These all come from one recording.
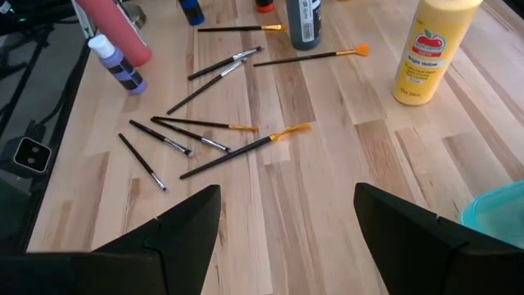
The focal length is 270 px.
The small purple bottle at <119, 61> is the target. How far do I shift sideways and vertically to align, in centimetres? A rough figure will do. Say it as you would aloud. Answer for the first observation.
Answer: Twenty-four centimetres to the left and four centimetres up.
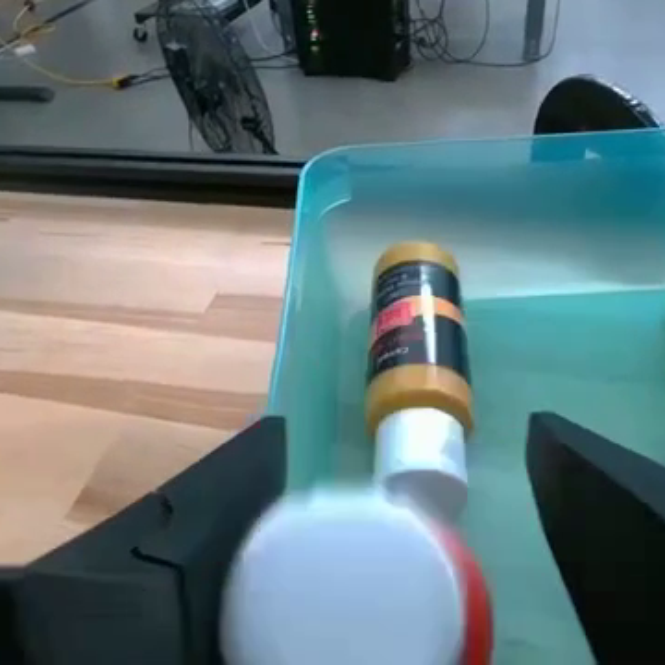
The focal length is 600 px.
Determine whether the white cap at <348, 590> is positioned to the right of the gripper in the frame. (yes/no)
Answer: No.
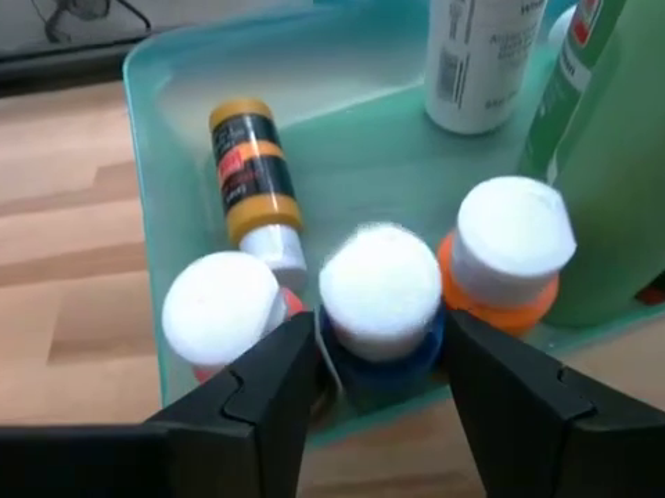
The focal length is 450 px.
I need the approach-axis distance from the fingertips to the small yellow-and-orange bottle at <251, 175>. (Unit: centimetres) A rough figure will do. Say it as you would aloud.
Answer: Ten centimetres.
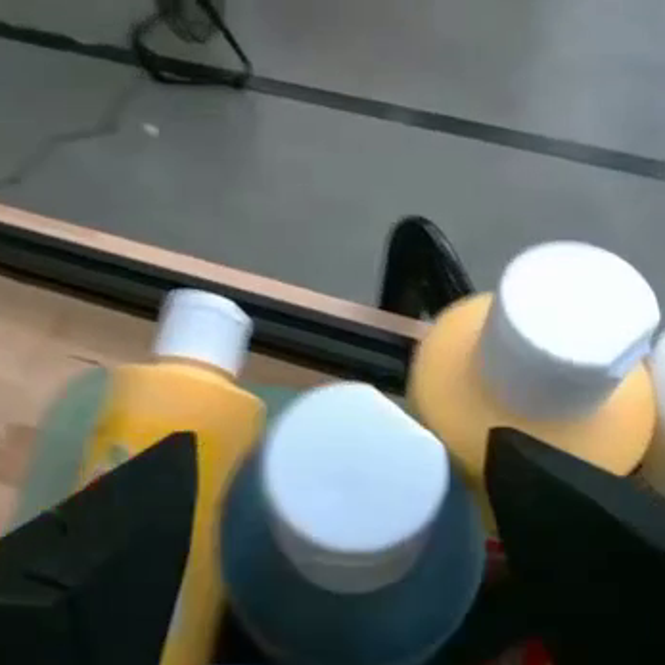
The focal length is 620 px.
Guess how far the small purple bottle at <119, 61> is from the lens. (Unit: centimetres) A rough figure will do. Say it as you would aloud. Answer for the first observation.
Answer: Forty centimetres.
